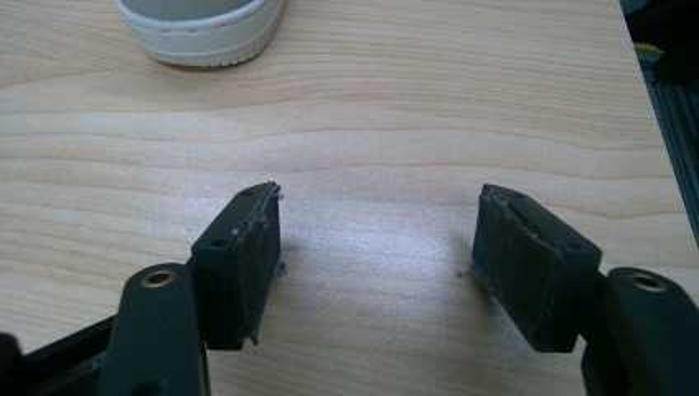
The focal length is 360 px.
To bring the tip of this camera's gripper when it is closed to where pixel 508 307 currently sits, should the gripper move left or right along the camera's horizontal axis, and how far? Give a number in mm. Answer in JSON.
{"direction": "right", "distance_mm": 26}

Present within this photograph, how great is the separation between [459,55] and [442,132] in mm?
43

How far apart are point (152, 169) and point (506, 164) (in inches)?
4.81

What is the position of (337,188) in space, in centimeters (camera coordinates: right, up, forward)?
(-0.4, 0.3, 11.9)

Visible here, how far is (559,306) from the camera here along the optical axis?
0.065 metres

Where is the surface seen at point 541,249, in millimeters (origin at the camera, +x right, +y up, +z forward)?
(36, -10, 67)

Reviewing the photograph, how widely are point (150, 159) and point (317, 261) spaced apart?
7.0 centimetres

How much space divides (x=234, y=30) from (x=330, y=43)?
4.1 centimetres

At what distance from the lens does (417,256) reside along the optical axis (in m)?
0.108

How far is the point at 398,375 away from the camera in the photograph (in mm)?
92

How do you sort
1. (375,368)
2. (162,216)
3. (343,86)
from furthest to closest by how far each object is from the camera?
(343,86)
(162,216)
(375,368)

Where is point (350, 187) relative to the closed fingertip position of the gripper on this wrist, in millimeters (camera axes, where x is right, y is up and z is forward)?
(-8, 10, 7)

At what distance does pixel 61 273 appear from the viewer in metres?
0.104

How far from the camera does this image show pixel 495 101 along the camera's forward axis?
139mm

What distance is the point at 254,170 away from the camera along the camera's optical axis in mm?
122

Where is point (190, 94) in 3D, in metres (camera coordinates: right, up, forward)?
(-0.062, 0.040, 0.139)

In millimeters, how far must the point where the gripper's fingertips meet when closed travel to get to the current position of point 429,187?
22

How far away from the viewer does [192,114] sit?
134 mm

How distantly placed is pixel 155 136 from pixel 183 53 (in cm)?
3.3

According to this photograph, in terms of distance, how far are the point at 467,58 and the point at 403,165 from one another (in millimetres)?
63

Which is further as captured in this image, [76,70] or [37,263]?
[76,70]

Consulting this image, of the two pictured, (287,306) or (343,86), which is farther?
(343,86)

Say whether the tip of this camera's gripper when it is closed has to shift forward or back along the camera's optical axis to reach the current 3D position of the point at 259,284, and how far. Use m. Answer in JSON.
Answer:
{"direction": "back", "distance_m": 0.036}

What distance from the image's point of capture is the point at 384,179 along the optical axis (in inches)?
4.77

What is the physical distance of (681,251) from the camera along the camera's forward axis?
11.0cm

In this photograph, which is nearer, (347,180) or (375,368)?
(375,368)

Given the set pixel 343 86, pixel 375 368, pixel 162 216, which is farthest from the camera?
pixel 343 86
